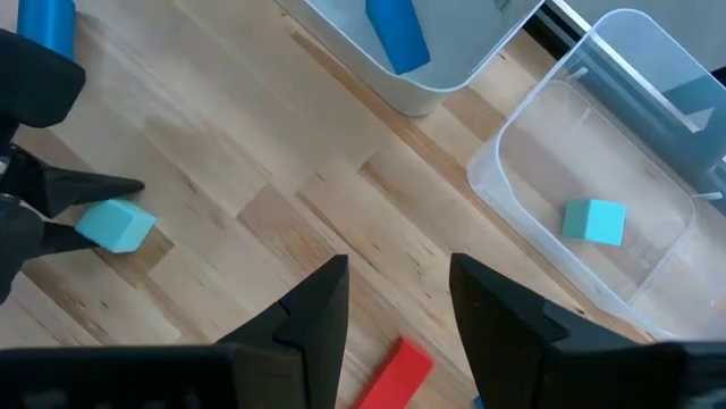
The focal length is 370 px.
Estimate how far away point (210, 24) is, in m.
0.290
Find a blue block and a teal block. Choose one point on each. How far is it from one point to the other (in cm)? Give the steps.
Blue block: pixel (396, 33), depth ≈ 28.8 cm
Teal block: pixel (597, 222), depth ≈ 26.5 cm
Offset across the image ≈ 20.6 cm
Depth offset = 28.8 − 26.5 = 2.3 cm
Total distance = √(offset across the image² + depth offset²) = √(20.6² + 2.3²) = 20.7 cm
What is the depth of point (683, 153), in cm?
29.4
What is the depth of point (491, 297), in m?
0.076
